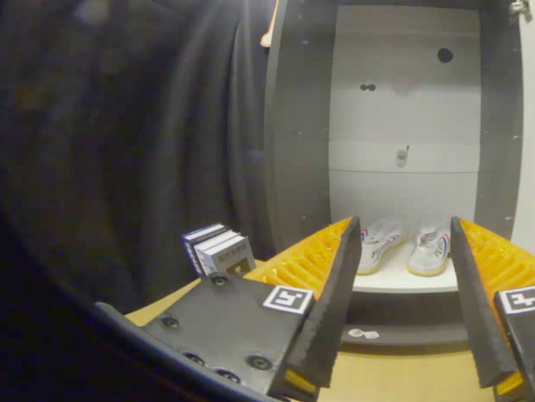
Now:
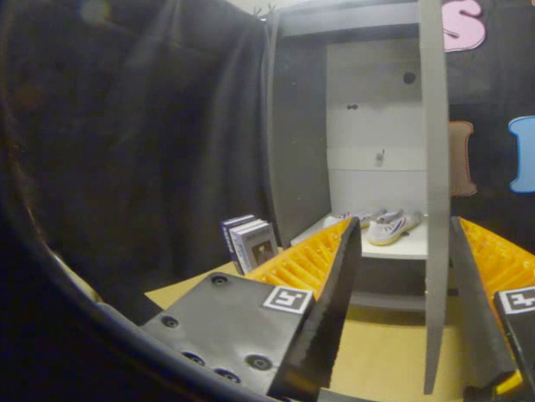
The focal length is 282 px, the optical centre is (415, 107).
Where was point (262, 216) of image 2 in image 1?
[234, 226]
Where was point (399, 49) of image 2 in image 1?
[434, 18]
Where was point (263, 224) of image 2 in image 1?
[237, 238]
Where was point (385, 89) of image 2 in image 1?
[413, 67]
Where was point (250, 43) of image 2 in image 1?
[227, 1]
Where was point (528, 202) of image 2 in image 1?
out of view
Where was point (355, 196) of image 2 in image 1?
[364, 205]
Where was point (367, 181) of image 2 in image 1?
[382, 187]
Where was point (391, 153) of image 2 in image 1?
[418, 150]
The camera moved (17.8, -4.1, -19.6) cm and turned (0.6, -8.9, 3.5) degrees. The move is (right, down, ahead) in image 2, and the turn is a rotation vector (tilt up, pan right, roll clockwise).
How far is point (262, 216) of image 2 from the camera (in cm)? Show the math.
Same point in image 1: (234, 226)
Lens distortion: too large to triangulate
Depth ≈ 114.0 cm
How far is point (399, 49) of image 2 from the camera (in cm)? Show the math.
Same point in image 1: (434, 18)
Lens distortion: too large to triangulate
Depth ≈ 83.9 cm
